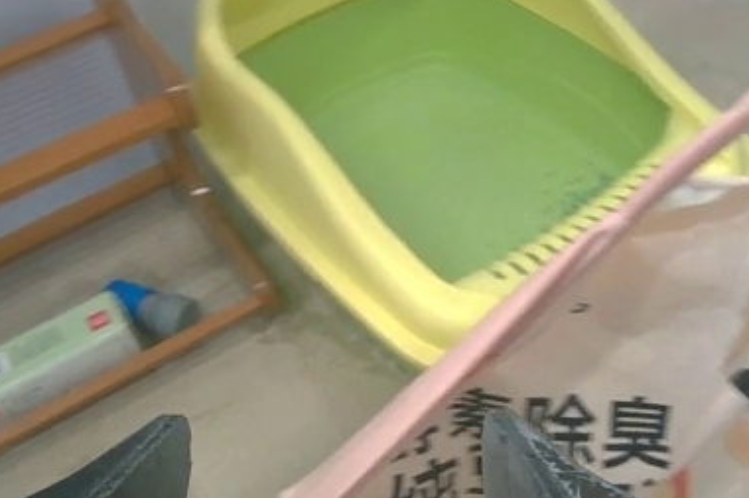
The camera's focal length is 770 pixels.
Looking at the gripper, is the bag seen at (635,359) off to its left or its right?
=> Right
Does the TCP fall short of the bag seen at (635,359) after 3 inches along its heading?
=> No
